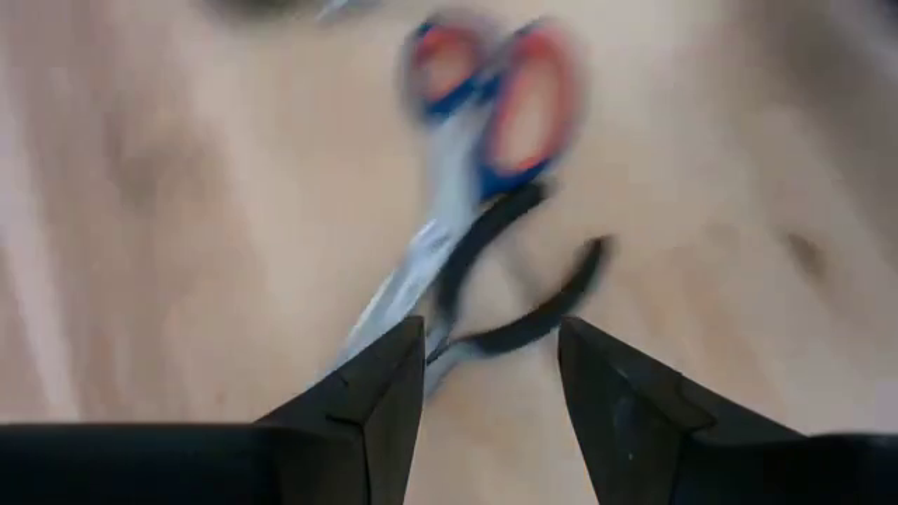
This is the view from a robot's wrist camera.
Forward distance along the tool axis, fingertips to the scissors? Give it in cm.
9.5
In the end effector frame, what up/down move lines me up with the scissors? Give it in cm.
1.3 up
